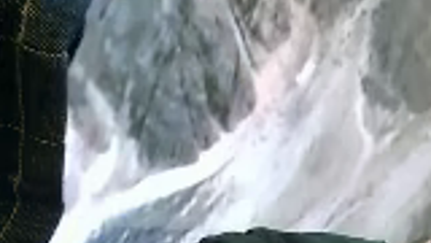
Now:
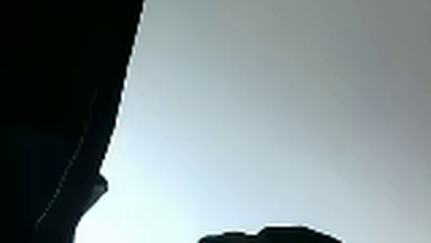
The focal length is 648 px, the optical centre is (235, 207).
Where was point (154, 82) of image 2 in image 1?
out of view
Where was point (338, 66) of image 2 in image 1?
out of view
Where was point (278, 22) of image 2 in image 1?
out of view
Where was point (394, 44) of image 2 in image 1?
out of view
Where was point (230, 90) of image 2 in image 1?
out of view
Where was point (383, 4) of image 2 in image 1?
out of view
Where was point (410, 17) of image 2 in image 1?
out of view
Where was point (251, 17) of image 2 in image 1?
out of view
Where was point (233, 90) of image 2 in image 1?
out of view
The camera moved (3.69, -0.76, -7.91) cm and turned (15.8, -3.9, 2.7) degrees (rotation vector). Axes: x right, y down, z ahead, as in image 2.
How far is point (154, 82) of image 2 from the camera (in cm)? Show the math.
Same point in image 1: out of view, so can't triangulate
Depth by eye ≈ 42.4 cm
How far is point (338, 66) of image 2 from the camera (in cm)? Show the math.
Same point in image 1: out of view, so can't triangulate
Depth by eye ≈ 48.0 cm
